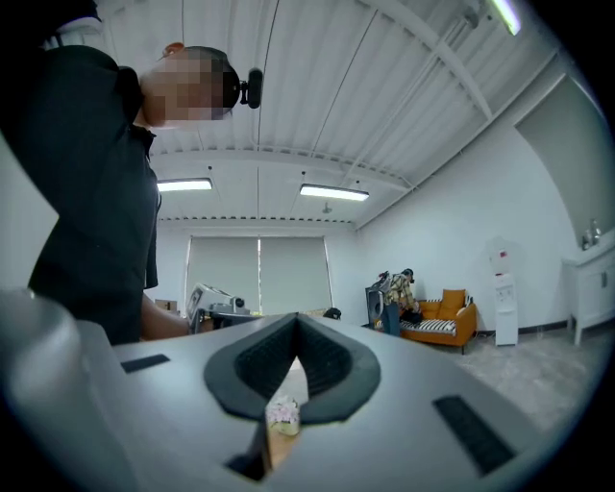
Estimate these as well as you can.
Q: Along the viewing direction, how far away is the spot at pixel (284,192)? In metres, please. No need to be exact. Leave out the unit.
A: 2.5
Q: Do you think the spot at pixel (364,263) or the spot at pixel (430,243) is closer to the camera?
A: spot at pixel (430,243)
Q: Looking at this photo, is the spot at pixel (295,166) farther from the camera than the spot at pixel (376,256)?
A: Nope
Q: camera to the spot at pixel (278,122) longer than camera to the spot at pixel (182,302)?
A: Nope
Q: Compute the norm of the vector from the spot at pixel (376,256) to the spot at pixel (284,192). In metres, please. No need to be exact. Leave out the unit.
A: 2.6
